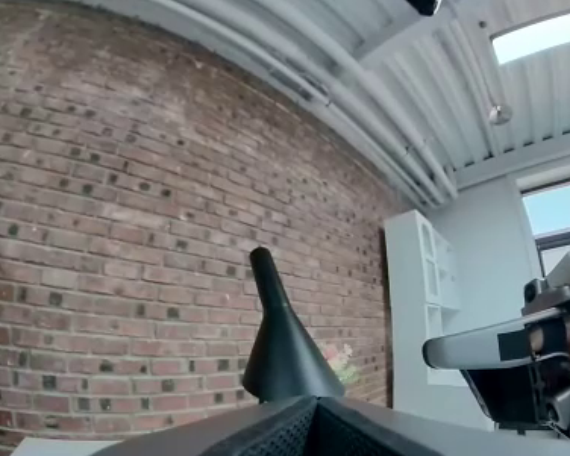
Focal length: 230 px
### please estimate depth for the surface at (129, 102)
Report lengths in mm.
836 millimeters

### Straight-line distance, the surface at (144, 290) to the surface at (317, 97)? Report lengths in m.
1.468 meters

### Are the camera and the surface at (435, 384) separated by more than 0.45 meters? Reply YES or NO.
YES

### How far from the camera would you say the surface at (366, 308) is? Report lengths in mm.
1309 millimeters

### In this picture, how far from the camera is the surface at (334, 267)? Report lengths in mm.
1239 millimeters

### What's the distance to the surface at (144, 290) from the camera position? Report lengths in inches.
26.2 inches

